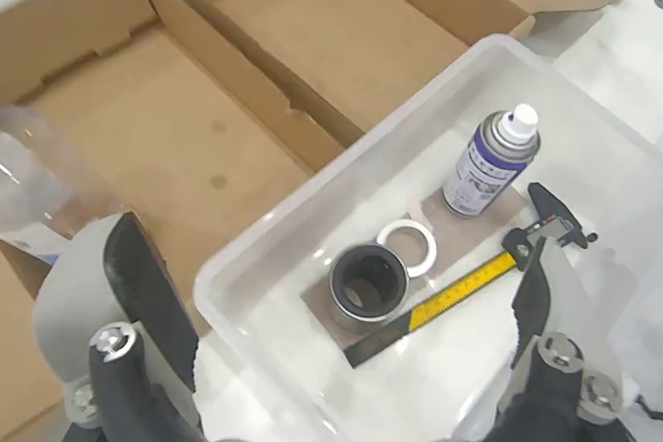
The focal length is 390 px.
Question: To tow the yellow caliper toward the nearer side edge of the picture, do you pull it right?
Answer: yes

Question: If a crop mistakenly cut the yellow caliper out of the photo, which half was removed, left or right?
Answer: right

